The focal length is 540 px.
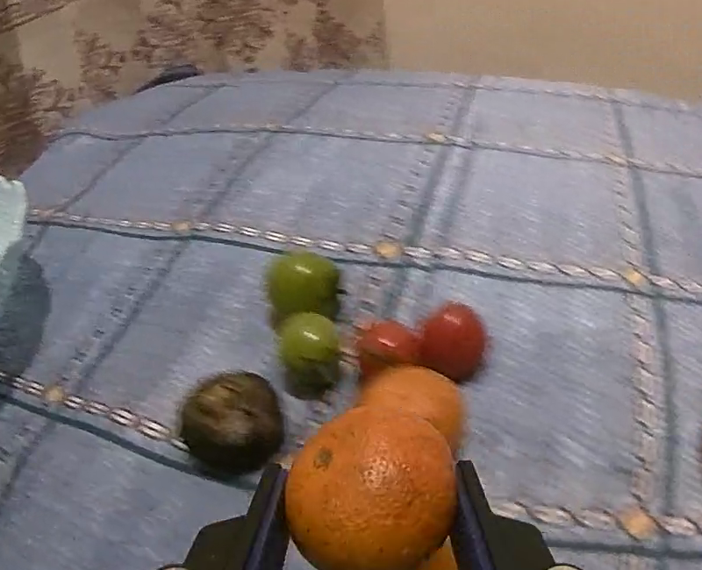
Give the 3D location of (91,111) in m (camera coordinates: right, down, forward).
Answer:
(-0.269, -0.186, 0.499)

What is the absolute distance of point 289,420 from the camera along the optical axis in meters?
0.207

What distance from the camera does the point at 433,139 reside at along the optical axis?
0.369 metres

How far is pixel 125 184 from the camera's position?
369 mm

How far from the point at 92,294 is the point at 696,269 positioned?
12.92 inches

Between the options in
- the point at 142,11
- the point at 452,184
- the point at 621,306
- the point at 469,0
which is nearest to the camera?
the point at 621,306

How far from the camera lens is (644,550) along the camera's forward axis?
0.146 meters

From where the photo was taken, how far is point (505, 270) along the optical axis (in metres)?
0.259

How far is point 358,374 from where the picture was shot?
8.61 inches

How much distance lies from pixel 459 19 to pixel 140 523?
108.8cm

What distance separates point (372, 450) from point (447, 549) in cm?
5.2

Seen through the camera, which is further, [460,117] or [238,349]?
[460,117]

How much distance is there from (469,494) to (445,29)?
110.9 cm

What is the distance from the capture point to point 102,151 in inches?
16.68

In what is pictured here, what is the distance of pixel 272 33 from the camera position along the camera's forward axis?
0.729m

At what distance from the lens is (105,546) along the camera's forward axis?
0.557ft

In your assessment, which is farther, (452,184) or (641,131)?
(641,131)

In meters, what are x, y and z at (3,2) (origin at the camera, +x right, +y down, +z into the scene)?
(-0.335, -0.283, 0.391)

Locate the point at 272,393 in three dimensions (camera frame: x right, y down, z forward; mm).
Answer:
(-30, 41, 202)

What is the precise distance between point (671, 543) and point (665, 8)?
41.01 inches

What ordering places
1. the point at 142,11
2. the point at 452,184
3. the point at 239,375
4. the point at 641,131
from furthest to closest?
the point at 142,11, the point at 641,131, the point at 452,184, the point at 239,375

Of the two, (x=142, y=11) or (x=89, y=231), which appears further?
(x=142, y=11)

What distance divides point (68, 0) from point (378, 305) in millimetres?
504
